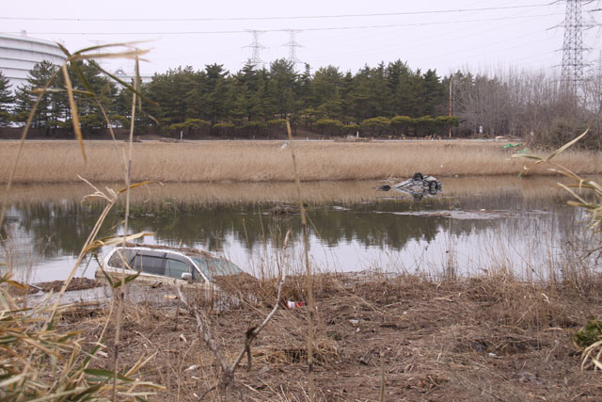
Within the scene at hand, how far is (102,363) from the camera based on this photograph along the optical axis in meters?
3.54

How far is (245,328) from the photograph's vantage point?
14.8ft

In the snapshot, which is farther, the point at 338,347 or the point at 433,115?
the point at 433,115

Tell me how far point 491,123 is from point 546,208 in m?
43.8

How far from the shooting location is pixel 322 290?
19.8 feet

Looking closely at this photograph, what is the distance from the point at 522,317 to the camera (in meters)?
4.23

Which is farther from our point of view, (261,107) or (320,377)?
(261,107)

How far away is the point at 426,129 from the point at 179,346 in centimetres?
5070

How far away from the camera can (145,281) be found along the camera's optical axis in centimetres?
758

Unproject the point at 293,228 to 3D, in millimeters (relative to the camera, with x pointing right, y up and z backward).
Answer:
(-175, -675, -12977)

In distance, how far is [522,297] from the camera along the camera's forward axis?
4.68 meters

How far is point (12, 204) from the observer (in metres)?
18.2

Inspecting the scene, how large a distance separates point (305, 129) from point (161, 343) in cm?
4953

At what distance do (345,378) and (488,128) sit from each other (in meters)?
60.5

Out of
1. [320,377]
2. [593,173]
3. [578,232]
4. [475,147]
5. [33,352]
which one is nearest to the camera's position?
[33,352]

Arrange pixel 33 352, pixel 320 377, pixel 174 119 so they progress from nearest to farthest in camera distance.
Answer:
pixel 33 352
pixel 320 377
pixel 174 119

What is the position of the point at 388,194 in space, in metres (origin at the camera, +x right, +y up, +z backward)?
(3.47, 0.26, -20.91)

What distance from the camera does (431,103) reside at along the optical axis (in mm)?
54094

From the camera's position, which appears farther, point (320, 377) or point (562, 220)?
point (562, 220)

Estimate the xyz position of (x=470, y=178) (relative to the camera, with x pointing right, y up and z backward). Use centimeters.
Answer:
(868, 115, -2680)

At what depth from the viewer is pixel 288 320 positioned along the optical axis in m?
4.25

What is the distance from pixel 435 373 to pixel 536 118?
38762 mm

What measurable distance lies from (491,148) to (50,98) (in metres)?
31.3
